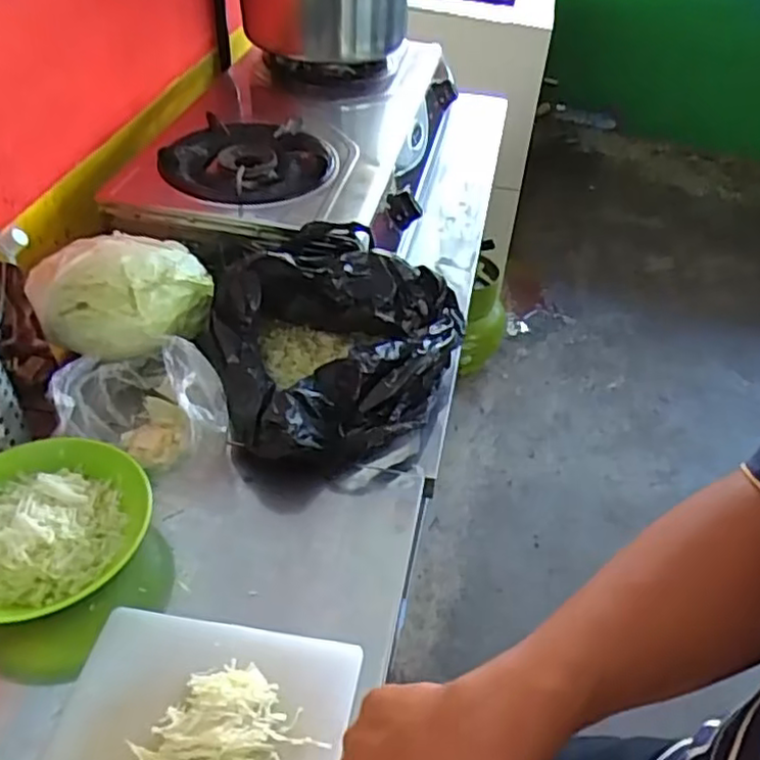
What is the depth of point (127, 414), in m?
0.617
